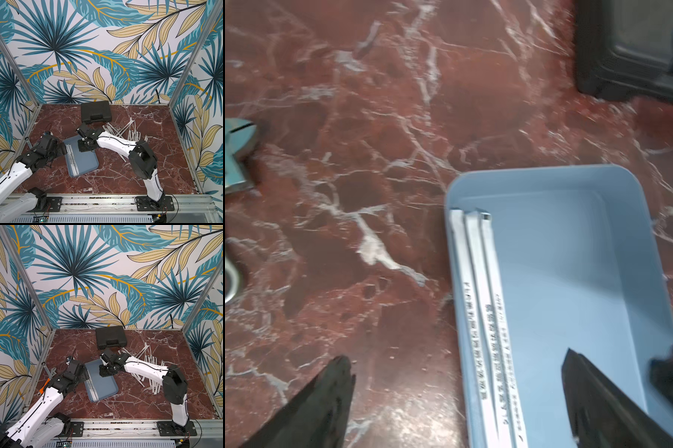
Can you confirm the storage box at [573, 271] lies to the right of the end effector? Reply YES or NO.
YES
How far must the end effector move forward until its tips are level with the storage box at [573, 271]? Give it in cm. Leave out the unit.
13.5
